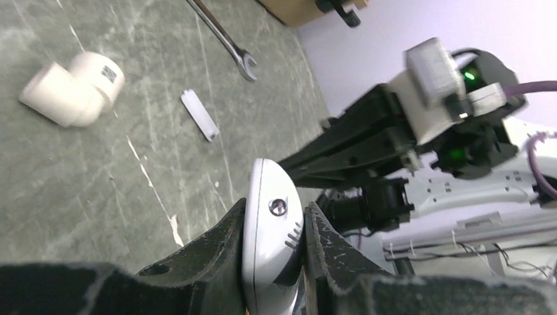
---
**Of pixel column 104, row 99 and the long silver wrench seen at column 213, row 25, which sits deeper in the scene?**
the long silver wrench seen at column 213, row 25

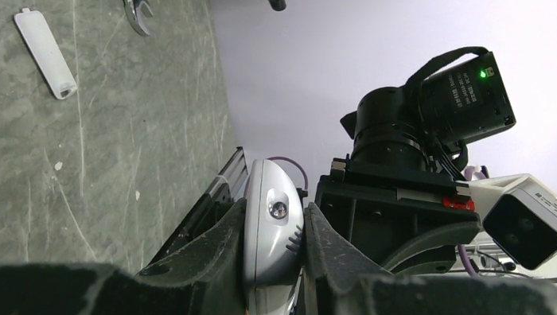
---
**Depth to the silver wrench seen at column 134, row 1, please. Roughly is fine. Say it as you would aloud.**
thirty-nine centimetres

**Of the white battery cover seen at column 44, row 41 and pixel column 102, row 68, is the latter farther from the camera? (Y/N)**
Y

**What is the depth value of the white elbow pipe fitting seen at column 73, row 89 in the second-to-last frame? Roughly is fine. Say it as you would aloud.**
twenty-four centimetres

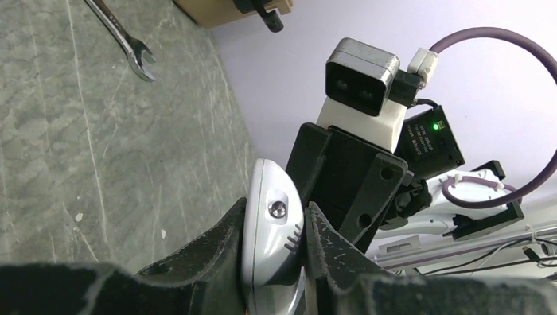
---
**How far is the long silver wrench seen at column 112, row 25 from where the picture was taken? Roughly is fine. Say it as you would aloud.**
thirty-eight centimetres

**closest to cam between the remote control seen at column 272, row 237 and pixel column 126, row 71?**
the remote control seen at column 272, row 237

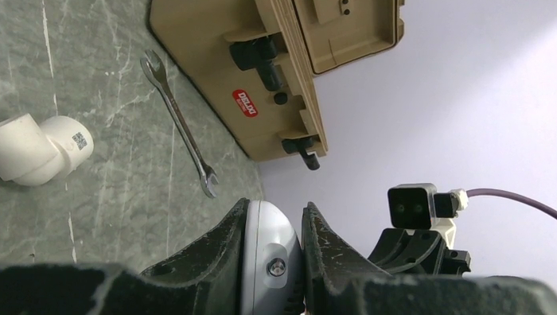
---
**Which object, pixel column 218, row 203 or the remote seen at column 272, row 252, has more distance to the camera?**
pixel column 218, row 203

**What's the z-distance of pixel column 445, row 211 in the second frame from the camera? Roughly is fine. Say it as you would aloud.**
twenty centimetres

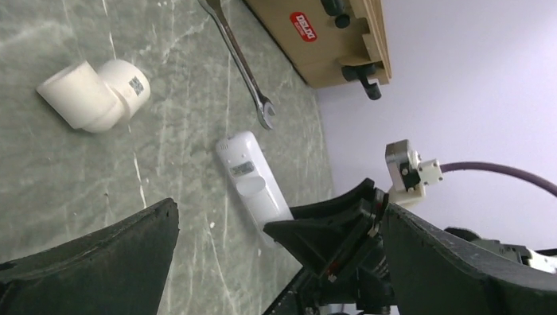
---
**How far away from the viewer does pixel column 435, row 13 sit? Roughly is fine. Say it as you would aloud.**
seventy-four centimetres

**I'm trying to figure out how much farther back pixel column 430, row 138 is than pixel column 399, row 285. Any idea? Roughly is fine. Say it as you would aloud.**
sixty-four centimetres

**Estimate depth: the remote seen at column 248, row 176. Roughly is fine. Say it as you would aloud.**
thirty-seven centimetres

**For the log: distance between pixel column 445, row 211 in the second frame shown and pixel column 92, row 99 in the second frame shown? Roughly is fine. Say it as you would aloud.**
thirty centimetres

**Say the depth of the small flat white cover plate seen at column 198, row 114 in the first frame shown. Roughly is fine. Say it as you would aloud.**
forty centimetres

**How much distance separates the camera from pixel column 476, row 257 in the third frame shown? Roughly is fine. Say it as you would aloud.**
seventy-six centimetres

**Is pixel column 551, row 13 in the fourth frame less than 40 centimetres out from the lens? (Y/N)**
N

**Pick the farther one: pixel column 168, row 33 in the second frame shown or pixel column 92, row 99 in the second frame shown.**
pixel column 168, row 33 in the second frame shown

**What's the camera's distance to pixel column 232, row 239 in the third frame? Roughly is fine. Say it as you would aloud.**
ten centimetres

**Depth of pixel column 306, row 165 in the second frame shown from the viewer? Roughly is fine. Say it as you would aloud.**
eighty-one centimetres

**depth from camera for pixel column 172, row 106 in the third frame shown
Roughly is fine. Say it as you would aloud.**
forty-seven centimetres

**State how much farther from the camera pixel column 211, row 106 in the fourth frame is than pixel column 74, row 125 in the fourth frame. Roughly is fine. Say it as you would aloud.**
thirty-eight centimetres

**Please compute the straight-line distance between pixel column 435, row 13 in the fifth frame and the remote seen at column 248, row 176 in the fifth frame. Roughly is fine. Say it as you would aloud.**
sixty-three centimetres

